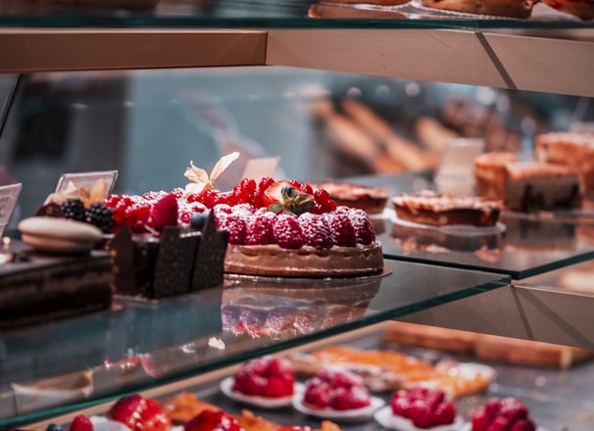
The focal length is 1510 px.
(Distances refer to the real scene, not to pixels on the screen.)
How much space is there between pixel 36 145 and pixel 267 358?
5.26ft

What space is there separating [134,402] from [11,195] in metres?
1.01

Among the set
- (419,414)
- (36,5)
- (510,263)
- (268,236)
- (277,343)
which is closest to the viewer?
(36,5)

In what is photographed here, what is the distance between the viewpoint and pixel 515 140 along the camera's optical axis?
8.49m

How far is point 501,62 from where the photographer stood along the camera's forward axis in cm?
292

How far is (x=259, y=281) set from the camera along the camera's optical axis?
8.12ft

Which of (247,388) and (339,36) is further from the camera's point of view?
(247,388)

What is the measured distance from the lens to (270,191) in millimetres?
2698

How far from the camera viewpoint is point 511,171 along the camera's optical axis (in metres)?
4.75

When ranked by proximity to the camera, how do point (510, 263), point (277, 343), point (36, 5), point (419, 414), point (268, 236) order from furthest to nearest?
point (419, 414) > point (510, 263) > point (268, 236) > point (277, 343) > point (36, 5)

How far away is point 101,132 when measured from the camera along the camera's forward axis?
6.06 meters

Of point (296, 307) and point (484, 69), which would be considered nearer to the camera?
point (296, 307)

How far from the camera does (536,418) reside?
482cm

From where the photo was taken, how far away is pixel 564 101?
29.4 feet

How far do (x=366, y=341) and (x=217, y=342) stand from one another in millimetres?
3968

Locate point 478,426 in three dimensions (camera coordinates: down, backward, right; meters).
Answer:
(0.65, -4.61, 0.56)

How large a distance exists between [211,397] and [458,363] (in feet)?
4.27

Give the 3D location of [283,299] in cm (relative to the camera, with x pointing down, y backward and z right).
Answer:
(13, -233, -2)

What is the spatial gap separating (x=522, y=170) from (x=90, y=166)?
2092mm

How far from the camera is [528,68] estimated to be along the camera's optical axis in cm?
291

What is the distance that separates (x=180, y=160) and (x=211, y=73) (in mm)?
490

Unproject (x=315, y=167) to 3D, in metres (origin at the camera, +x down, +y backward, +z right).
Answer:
(-0.26, -7.94, 0.10)
